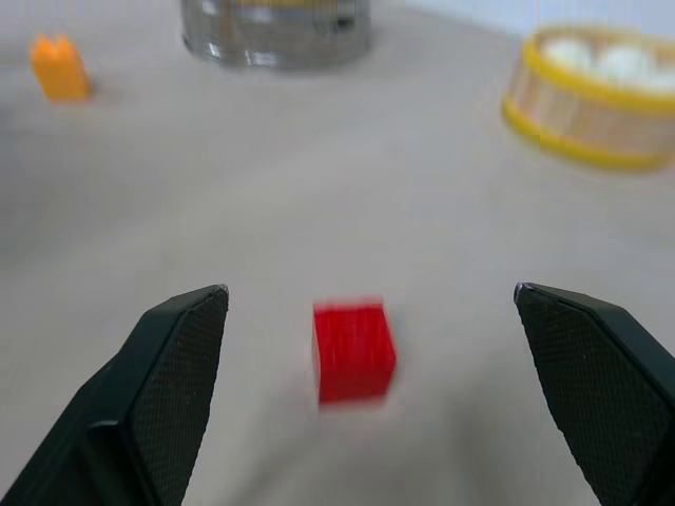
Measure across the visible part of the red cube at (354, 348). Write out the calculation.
Actual span ≈ 4.0 cm
Edges: (349, 303), (360, 400)
Span in pixels = √((360 − 349)² + (400 − 303)²) = 98 px
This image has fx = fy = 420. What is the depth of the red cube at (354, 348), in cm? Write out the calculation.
Depth = focal length × actual span / span in pixels = 420 × 4.0 / 98 = 17.1 cm
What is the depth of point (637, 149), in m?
0.340
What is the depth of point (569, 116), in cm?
34.0
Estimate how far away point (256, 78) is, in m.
0.418
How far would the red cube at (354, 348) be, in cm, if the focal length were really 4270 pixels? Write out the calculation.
Depth = focal length × actual span / span in pixels = 4270 × 4.0 / 98 = 174.3 cm
